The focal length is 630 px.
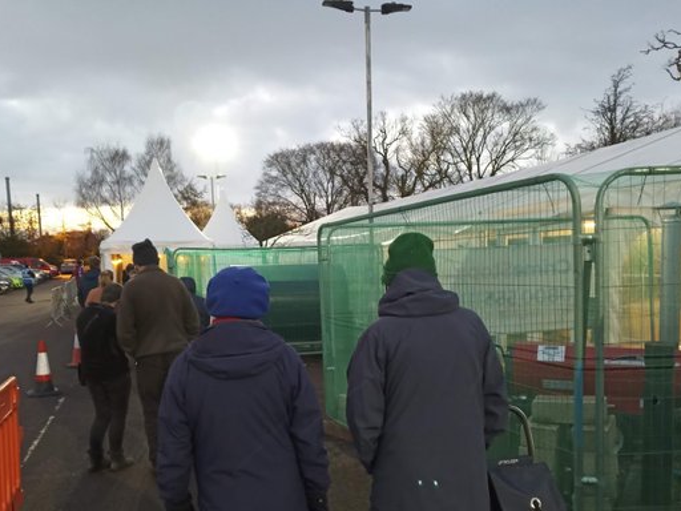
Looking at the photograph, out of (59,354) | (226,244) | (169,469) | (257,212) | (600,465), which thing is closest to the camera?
(169,469)

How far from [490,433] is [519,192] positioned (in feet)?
5.46

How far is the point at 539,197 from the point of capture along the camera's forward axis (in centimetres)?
360

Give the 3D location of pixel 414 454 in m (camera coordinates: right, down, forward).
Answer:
(0.28, 0.75, 2.39)

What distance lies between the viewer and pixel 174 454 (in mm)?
2330

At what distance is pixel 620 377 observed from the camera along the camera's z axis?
351cm

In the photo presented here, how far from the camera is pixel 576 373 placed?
3179 mm

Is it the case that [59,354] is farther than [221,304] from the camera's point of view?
Yes

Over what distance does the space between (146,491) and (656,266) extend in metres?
4.16

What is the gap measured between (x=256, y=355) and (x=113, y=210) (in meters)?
56.8

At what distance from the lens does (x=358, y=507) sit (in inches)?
187

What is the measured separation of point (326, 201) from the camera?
218 feet

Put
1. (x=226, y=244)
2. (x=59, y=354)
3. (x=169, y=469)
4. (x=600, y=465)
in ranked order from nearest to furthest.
(x=169, y=469)
(x=600, y=465)
(x=59, y=354)
(x=226, y=244)

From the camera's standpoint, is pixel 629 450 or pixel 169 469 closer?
pixel 169 469

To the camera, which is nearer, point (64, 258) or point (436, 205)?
point (436, 205)

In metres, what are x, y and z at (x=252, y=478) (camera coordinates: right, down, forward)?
(-0.33, 0.83, 2.34)

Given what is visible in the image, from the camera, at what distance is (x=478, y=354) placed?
2473mm

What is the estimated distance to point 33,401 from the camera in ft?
27.8

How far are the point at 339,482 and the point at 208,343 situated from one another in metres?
3.28

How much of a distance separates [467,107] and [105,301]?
170ft

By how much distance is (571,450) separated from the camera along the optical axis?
11.5ft

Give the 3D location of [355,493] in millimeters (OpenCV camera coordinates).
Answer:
(120, 1895, 5023)

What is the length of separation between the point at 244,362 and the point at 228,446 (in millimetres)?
319
